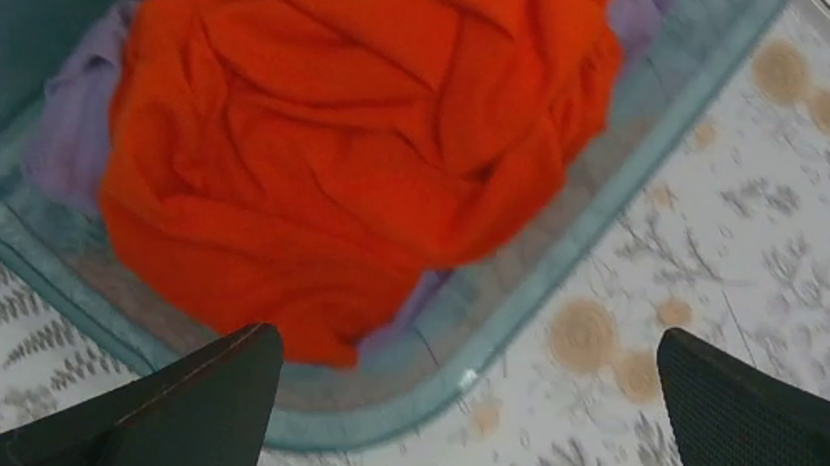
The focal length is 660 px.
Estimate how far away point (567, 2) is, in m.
0.265
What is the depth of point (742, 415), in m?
0.103
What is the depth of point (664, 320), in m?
0.358
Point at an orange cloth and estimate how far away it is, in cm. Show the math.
Pixel: (370, 84)
Edge pixels: (119, 88), (603, 122)
Span in the image = √((603 - 119)² + (122 - 88)²) = 485 px
True span ≈ 20.5 cm
Depth = focal length · true span / span in the image = 660 · 20.5 / 485 = 27.9 cm
